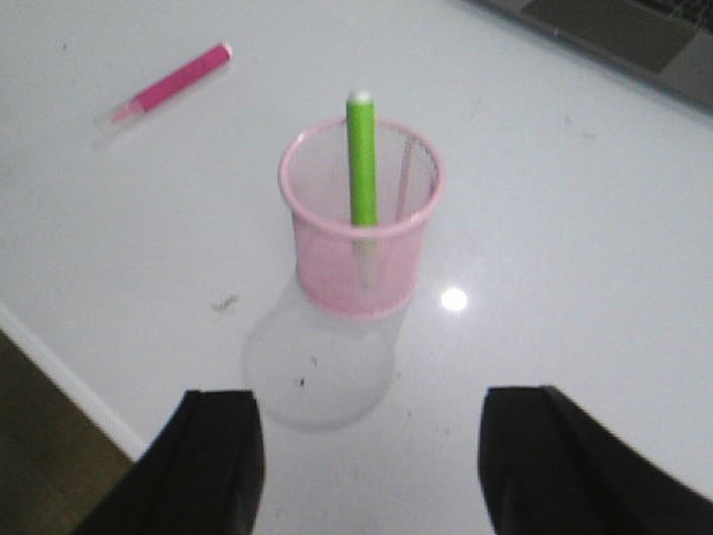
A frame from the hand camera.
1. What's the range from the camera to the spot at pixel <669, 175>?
18.5 inches.
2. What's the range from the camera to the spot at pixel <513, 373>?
14.8 inches.
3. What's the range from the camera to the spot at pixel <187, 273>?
16.2 inches.
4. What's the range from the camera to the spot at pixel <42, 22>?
22.0 inches.
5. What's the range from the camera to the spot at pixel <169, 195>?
17.7 inches.
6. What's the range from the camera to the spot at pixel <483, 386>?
14.6 inches.
